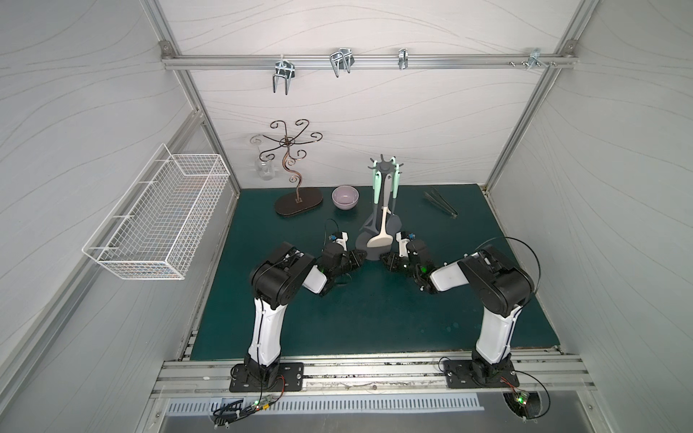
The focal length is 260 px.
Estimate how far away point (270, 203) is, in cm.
116.0
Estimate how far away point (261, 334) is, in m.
0.597
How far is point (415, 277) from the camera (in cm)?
79.6
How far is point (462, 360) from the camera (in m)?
0.775
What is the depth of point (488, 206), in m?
1.184
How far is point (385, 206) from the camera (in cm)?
77.9
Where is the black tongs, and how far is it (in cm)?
(432, 195), 122.1 cm
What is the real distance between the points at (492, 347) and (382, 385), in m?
0.324
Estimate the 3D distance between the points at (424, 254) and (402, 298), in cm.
21.5
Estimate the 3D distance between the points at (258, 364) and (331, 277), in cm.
29.5
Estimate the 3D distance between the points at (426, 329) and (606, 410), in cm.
49.3
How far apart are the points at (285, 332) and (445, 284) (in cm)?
42.8
